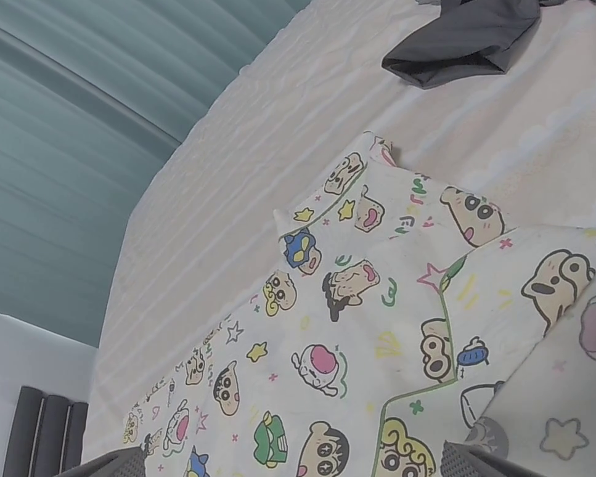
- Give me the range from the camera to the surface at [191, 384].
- 34.2cm
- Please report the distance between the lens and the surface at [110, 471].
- 6.1cm
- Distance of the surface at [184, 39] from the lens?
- 117.1cm
